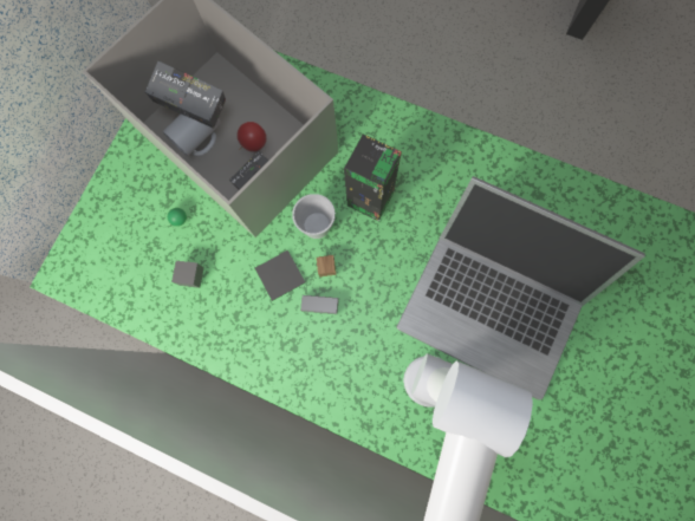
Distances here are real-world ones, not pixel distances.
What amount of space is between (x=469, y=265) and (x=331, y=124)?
393 millimetres

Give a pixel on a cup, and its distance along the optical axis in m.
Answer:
(313, 215), 1.057 m

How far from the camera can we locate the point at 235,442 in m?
1.11

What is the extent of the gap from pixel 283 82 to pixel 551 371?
769mm

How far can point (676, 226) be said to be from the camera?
1.04m

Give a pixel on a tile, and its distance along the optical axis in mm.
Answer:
(279,275), 1029 mm

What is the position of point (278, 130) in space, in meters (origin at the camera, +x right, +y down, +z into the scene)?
(-0.153, -0.287, 1.101)

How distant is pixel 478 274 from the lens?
3.323ft

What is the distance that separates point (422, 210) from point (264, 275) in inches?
14.15

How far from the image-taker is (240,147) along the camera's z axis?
3.592 ft

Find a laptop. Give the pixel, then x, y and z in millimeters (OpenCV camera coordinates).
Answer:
(510, 285), at (327, 50, 1007)

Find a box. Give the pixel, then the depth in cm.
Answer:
[186, 95], 93.6 cm

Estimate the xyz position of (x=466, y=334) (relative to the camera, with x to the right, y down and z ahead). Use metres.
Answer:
(0.235, 0.147, 0.990)

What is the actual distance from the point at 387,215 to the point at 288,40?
148.4 cm

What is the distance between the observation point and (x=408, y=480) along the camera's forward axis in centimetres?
161.2

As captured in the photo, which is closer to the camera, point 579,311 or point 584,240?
point 584,240

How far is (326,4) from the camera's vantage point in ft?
7.34

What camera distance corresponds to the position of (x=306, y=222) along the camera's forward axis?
105.4 cm

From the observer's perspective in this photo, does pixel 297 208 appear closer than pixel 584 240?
No

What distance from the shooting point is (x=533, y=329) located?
98.9 centimetres
